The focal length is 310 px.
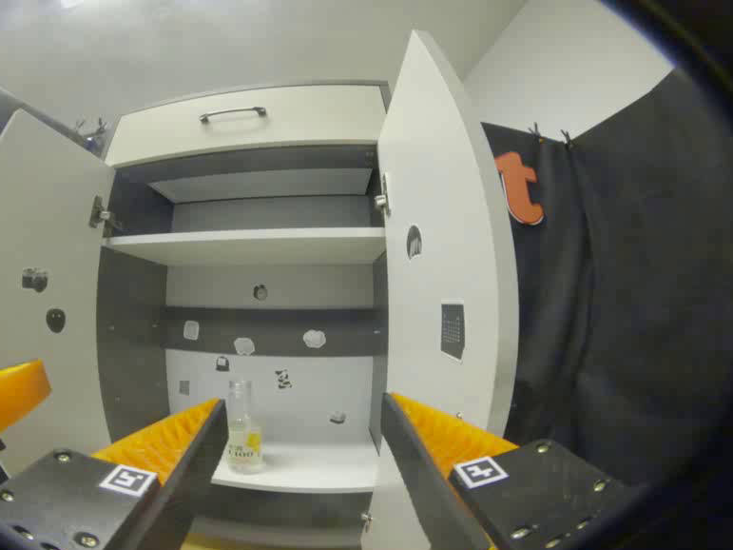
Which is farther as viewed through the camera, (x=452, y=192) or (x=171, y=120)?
(x=171, y=120)

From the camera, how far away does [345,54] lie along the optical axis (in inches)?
51.05

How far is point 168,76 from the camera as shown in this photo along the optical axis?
1104 millimetres

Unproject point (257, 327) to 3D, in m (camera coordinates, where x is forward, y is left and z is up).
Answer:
(0.627, 0.238, -0.135)

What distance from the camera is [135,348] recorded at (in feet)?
1.439

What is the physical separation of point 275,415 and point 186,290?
1.292 ft

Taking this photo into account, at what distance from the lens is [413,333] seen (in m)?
0.313

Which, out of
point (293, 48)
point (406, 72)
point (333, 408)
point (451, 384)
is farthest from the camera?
point (293, 48)

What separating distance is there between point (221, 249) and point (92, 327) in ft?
0.867

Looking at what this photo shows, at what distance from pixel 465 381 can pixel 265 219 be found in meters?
0.581

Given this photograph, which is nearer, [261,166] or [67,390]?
[67,390]

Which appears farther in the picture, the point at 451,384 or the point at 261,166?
the point at 261,166

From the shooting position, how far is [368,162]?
0.485 m

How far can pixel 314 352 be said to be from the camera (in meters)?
0.644

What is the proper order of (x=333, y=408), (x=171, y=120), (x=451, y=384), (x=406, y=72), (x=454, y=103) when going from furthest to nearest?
(x=333, y=408) > (x=171, y=120) > (x=406, y=72) > (x=451, y=384) > (x=454, y=103)

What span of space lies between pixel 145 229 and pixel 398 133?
50.3 cm

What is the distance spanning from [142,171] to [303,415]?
677 millimetres

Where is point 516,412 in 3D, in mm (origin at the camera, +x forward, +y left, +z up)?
(829, -528, -499)

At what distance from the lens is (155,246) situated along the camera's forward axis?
0.404 meters

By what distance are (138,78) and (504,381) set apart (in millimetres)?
2096

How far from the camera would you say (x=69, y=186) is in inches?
9.53

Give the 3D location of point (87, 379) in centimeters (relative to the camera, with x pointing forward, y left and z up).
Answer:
(28.0, 39.9, -18.5)

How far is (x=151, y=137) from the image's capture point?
36.9 centimetres
